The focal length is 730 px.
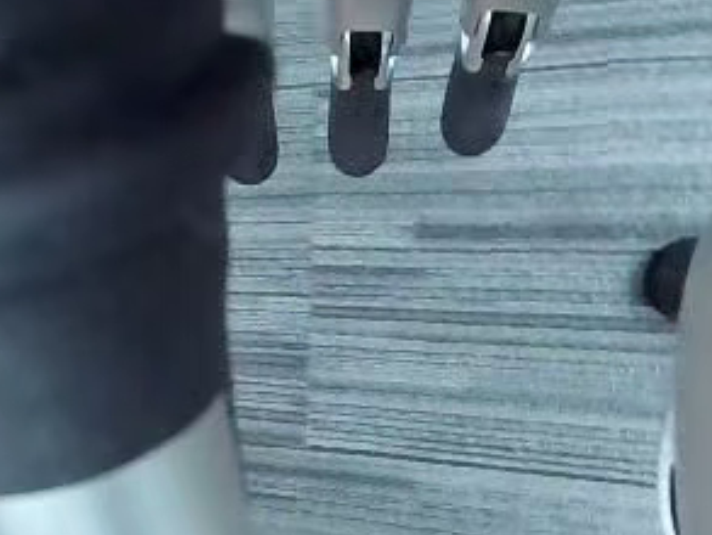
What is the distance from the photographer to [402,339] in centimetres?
61.8

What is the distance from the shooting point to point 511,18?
15.5cm

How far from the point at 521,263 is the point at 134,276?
1.851 ft

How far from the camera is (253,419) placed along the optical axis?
0.65 metres

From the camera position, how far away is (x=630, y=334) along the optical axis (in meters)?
0.57

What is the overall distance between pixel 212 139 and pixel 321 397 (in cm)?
60.1

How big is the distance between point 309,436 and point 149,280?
2.010 feet

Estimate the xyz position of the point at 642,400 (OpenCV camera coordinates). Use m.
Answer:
(0.212, 0.100, 0.572)

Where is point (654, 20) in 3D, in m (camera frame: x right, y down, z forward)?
(0.206, -0.171, 0.565)

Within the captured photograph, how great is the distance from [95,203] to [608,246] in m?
0.57

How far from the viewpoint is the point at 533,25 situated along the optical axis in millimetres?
159

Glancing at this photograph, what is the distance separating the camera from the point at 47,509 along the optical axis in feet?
0.15

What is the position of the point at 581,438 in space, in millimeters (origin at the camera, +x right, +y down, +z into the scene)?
(172, 134, 583)

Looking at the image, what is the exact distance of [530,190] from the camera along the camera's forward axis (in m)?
0.59

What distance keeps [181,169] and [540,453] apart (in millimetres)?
587

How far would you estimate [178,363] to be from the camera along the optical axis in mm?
51

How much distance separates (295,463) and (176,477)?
0.61m

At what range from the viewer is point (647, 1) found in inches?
22.30
